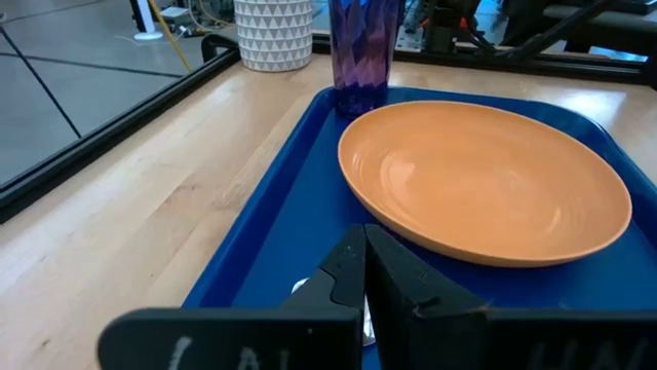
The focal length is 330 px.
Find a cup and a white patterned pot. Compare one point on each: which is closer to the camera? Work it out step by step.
Cup: at (363, 19), depth ≈ 36.4 cm
White patterned pot: at (274, 21), depth ≈ 53.1 cm
Compare the depths: 36.4 < 53.1
Answer: cup
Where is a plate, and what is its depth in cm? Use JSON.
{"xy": [482, 184], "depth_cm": 33.9}
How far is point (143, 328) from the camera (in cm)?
3.5
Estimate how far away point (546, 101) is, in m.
0.516
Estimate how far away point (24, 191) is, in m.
0.306
